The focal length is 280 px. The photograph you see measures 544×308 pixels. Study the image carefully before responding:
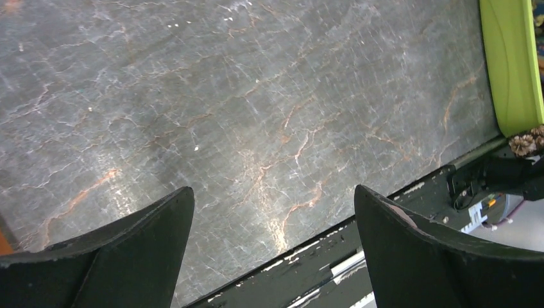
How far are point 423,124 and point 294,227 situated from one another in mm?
267

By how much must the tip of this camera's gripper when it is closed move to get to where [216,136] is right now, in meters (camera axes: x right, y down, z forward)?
(-0.066, -0.039, 0.164)

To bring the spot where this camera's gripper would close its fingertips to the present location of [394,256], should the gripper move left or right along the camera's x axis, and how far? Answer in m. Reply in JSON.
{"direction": "right", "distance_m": 0.044}

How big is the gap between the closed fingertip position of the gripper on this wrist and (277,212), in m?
0.20

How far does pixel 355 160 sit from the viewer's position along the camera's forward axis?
38.9 cm

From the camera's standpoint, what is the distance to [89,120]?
26.6 cm

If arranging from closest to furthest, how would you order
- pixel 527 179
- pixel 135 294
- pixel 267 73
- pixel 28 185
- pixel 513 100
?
1. pixel 135 294
2. pixel 28 185
3. pixel 267 73
4. pixel 527 179
5. pixel 513 100

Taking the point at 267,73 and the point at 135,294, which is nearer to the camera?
the point at 135,294

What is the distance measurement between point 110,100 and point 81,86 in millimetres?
27

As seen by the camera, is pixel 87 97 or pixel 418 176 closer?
pixel 87 97

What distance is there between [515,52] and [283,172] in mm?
417

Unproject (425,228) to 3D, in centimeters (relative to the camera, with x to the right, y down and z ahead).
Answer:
(4.6, 2.3, 8.6)

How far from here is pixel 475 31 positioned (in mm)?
478

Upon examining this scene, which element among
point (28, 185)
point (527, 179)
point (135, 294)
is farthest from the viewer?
point (527, 179)

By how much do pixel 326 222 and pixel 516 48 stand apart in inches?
15.87

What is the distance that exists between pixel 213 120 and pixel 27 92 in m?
0.17

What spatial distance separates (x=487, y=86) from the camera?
0.50 m

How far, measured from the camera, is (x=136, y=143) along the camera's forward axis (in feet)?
0.93

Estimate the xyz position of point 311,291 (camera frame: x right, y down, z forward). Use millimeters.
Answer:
(47, 182, 367)

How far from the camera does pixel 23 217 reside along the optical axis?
0.817 ft

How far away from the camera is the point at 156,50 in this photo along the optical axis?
286 millimetres

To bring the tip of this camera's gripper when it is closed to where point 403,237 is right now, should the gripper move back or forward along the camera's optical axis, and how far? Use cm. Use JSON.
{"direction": "back", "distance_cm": 6.0}

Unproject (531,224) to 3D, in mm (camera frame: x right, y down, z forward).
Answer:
(522, 142, 562)

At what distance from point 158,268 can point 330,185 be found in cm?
29.7

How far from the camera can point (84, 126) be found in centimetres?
26.4

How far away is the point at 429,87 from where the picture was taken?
0.44 meters

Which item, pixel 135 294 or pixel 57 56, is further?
pixel 57 56
